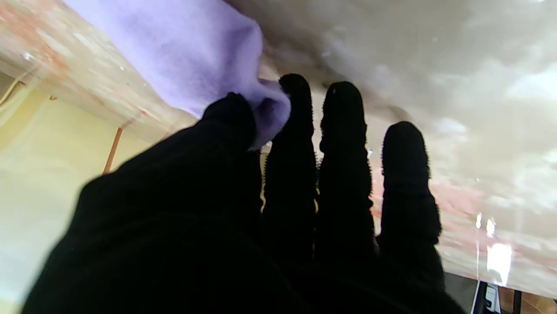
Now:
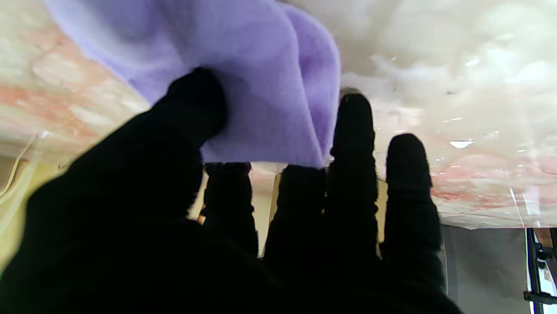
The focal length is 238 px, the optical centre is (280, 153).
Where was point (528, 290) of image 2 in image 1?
out of view
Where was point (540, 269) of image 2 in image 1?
out of view
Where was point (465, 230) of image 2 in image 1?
hidden
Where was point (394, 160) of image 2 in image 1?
on the gripper
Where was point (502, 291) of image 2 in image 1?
out of view
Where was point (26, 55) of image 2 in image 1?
out of view
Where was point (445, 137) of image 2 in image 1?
hidden
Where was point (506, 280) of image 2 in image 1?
out of view
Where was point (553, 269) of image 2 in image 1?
out of view
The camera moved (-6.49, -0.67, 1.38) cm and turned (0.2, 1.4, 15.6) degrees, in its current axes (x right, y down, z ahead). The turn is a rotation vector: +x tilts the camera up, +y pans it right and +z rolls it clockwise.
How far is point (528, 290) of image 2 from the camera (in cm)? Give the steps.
In image 1: out of view, so can't triangulate
Depth by eye ≈ 57.3 cm
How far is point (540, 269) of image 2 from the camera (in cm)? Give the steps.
In image 1: out of view, so can't triangulate
Depth by eye ≈ 57.9 cm
